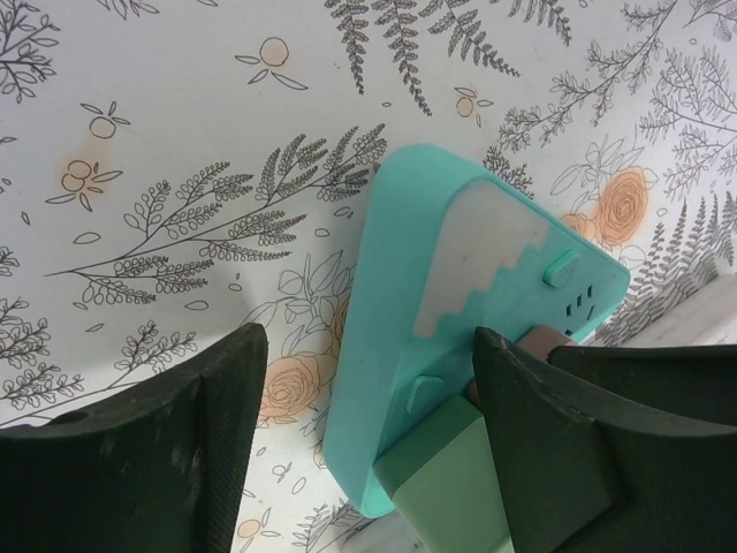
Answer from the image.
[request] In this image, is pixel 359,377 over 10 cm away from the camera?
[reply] yep
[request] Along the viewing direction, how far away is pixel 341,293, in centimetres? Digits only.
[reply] 17.0
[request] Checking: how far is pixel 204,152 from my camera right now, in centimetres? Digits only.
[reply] 13.3
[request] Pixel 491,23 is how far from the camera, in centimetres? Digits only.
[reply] 16.3
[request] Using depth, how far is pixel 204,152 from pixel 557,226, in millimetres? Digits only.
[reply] 114
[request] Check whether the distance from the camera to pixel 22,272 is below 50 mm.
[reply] nope
